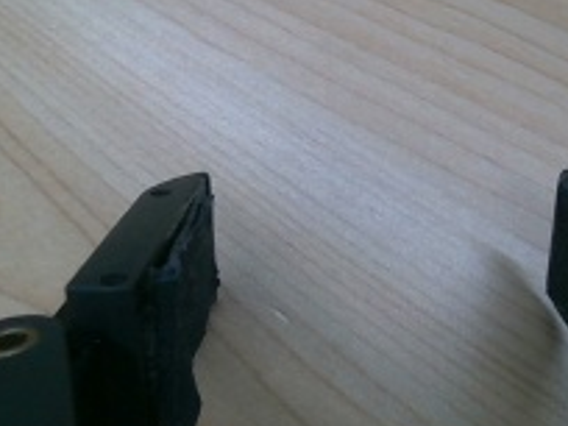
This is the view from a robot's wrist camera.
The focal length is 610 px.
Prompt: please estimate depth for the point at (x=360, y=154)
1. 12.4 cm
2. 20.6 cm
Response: 1

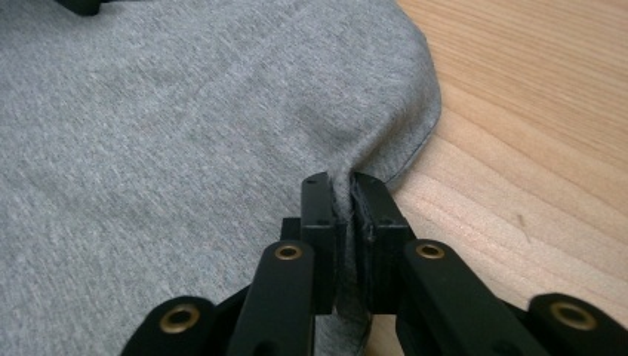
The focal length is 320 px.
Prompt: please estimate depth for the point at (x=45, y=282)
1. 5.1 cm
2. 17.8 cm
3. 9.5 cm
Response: 3

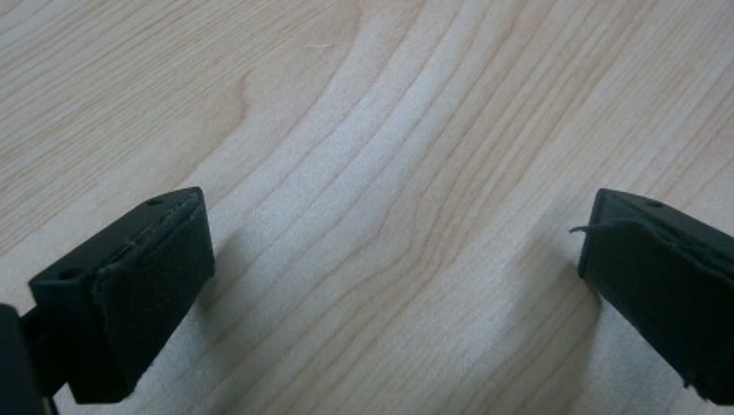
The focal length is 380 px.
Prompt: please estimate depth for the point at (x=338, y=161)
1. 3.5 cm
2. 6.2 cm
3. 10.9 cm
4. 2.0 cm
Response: 3

